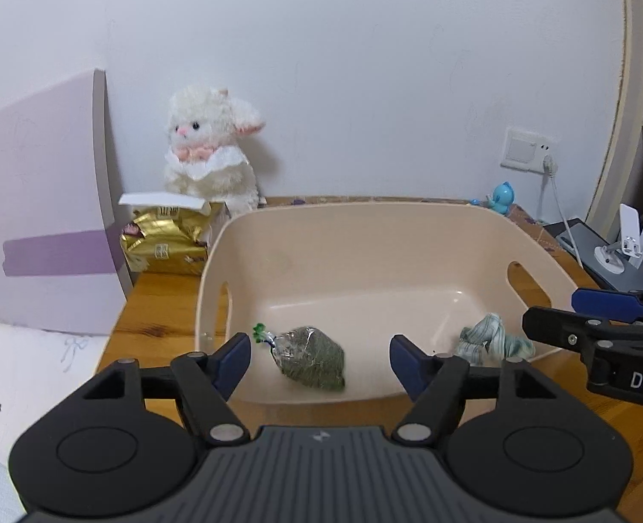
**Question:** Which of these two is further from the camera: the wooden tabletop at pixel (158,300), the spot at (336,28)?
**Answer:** The spot at (336,28).

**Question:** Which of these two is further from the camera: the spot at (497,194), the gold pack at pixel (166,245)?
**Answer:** The spot at (497,194).

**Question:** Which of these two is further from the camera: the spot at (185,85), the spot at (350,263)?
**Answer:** The spot at (185,85).

